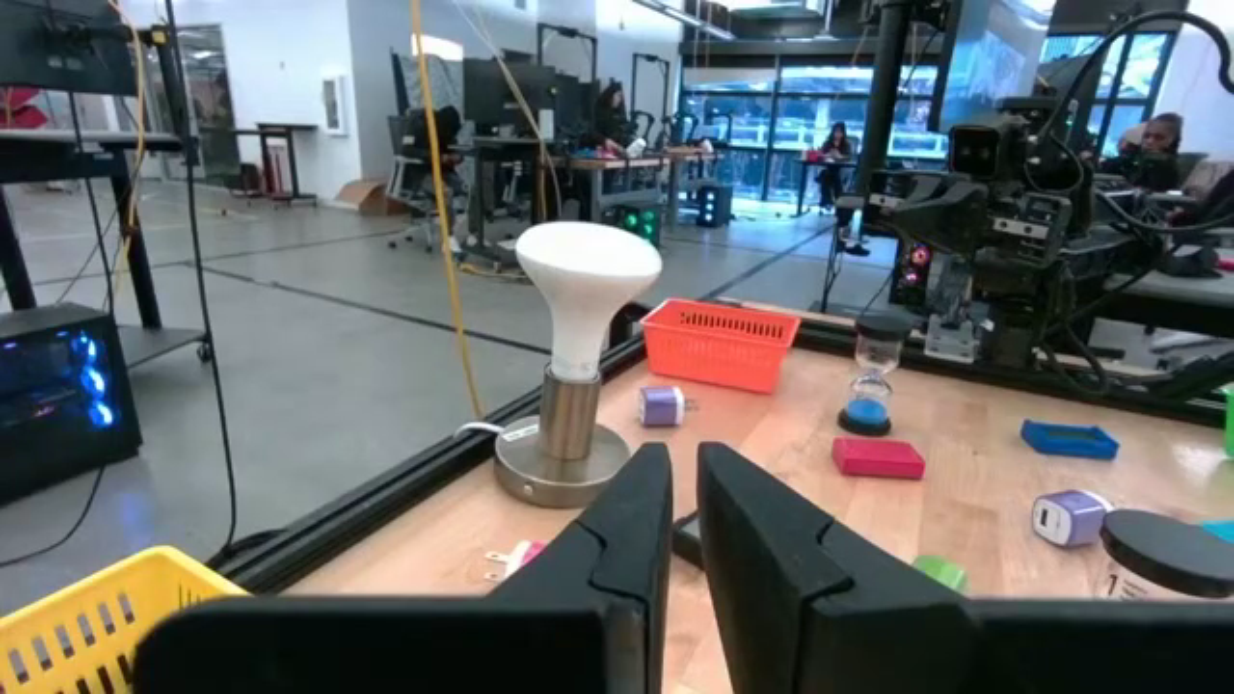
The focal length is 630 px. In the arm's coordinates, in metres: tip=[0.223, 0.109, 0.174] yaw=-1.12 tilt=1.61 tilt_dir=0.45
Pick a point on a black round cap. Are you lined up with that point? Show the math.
Black round cap: at (1163, 548)
Where the gripper would land if it went straight down: below the picture
Error right in the picture: about 0.202 m
Error up in the picture: about 0.109 m
Picture right, in the arm's axes = (cos(yaw), sin(yaw)) = (cos(-1.12), sin(-1.12)) = (0.436, -0.900)
Picture up, in the arm's axes = (-sin(yaw), cos(yaw)) = (0.900, 0.436)
Move = error right * picture right + error up * picture up = 0.202 * (0.436, -0.900) + 0.109 * (0.900, 0.436) = (0.186, -0.134) m
Target = tip + move = (0.223, 0.109) + (0.186, -0.134) = (0.409, -0.025) m
Distance to move = sqrt(0.186^2 + (-0.134)^2) = 0.229 m
Lined up (within 0.02 m)? 0.229 >= 0.02, so no
